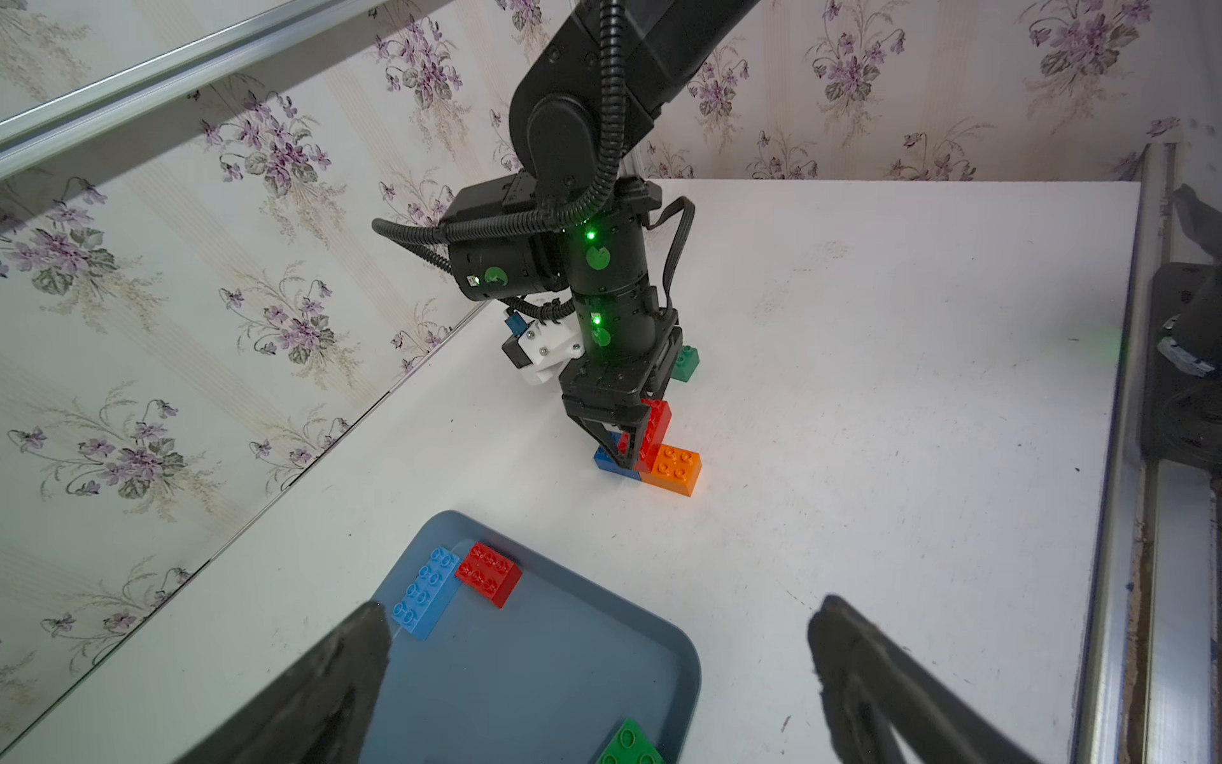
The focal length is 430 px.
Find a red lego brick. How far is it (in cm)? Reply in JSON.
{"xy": [485, 571], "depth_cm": 37.0}
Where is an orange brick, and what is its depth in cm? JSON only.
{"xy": [676, 468], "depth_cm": 37.5}
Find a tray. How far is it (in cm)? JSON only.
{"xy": [524, 682], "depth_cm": 32.1}
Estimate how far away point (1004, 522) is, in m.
0.294
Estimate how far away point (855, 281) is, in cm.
48.4
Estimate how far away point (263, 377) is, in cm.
55.4
